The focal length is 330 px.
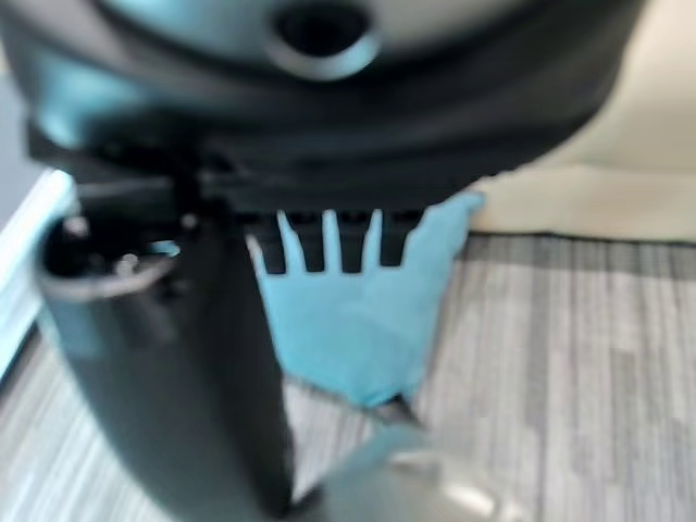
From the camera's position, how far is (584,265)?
623mm

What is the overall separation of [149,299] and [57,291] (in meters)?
0.01

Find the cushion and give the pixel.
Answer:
(359,315)

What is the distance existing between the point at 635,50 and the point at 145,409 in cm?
48.8

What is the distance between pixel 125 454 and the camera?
0.09m

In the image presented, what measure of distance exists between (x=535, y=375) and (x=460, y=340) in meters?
0.14

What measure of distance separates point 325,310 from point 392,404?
20.1 centimetres

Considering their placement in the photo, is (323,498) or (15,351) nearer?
(323,498)

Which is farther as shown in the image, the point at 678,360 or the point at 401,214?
the point at 678,360

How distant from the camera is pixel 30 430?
2.440 feet

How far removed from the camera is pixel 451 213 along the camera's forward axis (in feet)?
1.80

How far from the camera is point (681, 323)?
1.748ft

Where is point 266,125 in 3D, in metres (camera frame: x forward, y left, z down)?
(0.050, 0.012, -0.023)

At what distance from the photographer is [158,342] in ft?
0.21

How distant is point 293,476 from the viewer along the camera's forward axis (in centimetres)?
13.2

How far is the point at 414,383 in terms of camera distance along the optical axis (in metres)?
0.57

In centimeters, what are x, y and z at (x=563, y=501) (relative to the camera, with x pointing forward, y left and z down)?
(49.0, -32.9, 34.6)

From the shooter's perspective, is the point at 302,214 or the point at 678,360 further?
the point at 678,360
